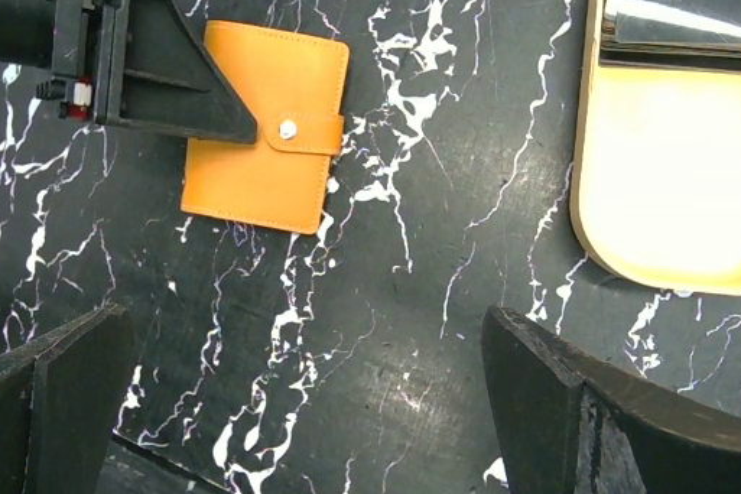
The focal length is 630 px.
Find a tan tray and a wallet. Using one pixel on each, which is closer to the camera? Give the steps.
Tan tray: at (707, 156), depth: about 30.5 cm
Wallet: at (256, 182), depth: about 33.5 cm
Depths: 30.5 < 33.5
Closer: tan tray
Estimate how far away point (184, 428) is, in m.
0.367
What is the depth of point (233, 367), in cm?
36.1
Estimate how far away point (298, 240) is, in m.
0.354
